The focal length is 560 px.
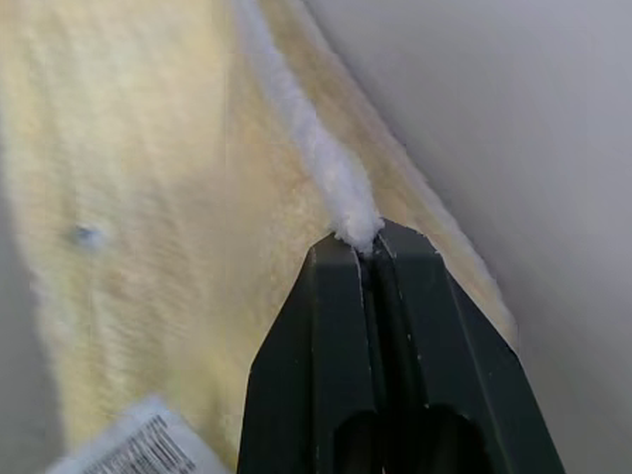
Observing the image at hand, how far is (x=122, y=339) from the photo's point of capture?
0.427ft

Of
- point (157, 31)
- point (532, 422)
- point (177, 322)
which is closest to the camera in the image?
point (532, 422)

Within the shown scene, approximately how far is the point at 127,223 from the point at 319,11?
0.114 meters

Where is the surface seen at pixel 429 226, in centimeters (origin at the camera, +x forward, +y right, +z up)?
(14.1, 2.9, 0.3)

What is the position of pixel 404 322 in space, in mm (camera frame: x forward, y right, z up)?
(67, 10, -10)

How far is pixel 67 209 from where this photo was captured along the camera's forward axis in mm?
150

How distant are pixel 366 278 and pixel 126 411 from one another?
82 millimetres

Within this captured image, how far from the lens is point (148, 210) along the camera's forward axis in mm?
144

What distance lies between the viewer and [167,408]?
0.131 m

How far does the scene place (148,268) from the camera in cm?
13.6

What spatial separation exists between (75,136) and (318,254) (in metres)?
0.112

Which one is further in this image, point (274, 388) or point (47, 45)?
point (47, 45)

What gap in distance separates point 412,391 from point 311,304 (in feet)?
0.056

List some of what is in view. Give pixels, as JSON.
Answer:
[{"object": "hem", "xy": [288, 100]}]

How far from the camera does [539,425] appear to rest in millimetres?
61

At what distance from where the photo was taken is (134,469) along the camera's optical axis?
130 millimetres

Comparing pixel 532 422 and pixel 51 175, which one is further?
pixel 51 175

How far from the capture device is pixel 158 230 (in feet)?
0.461
